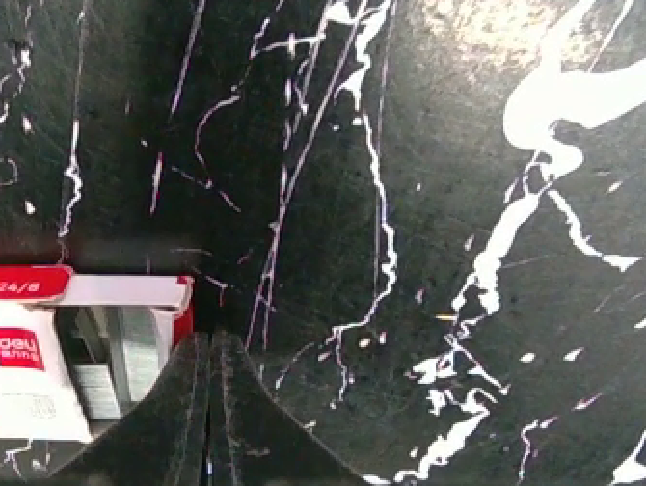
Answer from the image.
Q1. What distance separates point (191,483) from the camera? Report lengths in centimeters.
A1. 7.7 centimeters

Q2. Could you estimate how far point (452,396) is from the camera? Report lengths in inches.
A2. 6.3 inches

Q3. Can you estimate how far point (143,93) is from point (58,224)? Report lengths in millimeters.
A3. 32 millimeters

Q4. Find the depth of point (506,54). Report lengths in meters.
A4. 0.118 meters

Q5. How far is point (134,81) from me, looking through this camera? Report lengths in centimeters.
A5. 11.9 centimeters

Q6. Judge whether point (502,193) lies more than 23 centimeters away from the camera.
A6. no

